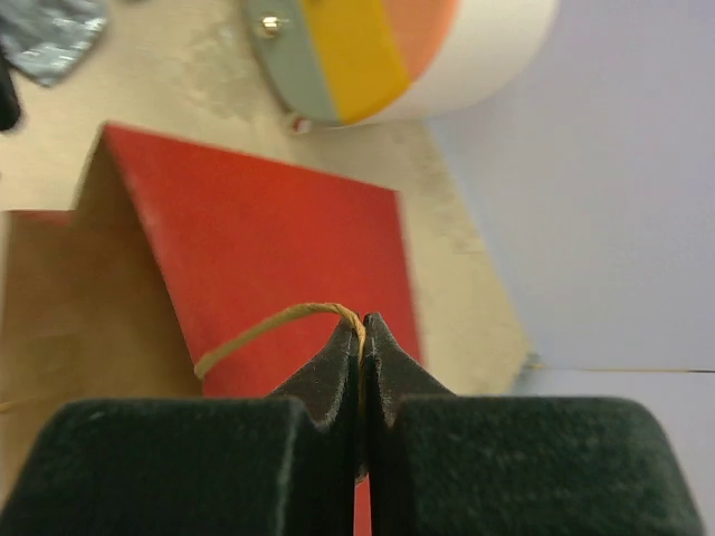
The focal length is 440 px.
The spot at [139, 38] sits 0.376 m from the camera.
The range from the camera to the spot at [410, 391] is 0.082 m.
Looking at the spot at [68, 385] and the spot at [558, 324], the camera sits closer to the spot at [68, 385].
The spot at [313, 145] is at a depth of 0.485 m.
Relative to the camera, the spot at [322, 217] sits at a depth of 0.287 m.
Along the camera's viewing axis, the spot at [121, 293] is 0.303 m out.
